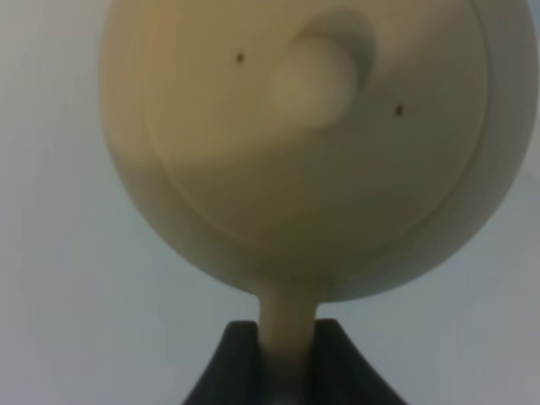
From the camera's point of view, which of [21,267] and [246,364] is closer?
[246,364]

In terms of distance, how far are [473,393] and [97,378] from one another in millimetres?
182

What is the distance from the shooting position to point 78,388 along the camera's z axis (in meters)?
0.283

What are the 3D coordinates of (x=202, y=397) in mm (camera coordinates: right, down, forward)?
(-10, 30, 91)

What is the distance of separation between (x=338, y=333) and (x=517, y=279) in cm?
18.4

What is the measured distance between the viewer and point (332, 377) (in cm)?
9.8

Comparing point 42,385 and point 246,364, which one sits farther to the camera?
point 42,385

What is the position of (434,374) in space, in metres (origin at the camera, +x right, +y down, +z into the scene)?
(0.079, 0.082, 0.278)

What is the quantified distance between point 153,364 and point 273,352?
0.623 feet

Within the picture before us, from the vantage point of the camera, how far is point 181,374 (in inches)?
11.07

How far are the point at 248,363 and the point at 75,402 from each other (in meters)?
0.214

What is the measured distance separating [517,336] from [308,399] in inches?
7.91

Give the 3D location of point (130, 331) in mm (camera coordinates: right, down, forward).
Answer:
(-64, 60, 273)

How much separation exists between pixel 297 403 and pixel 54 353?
0.203 metres

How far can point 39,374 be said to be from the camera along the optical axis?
0.915ft

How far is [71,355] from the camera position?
276mm

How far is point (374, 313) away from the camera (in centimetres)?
26.9

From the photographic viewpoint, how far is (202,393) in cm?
9.2

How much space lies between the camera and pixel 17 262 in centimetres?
25.4

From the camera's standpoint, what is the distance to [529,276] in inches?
10.35

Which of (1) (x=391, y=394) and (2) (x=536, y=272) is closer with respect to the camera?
(1) (x=391, y=394)
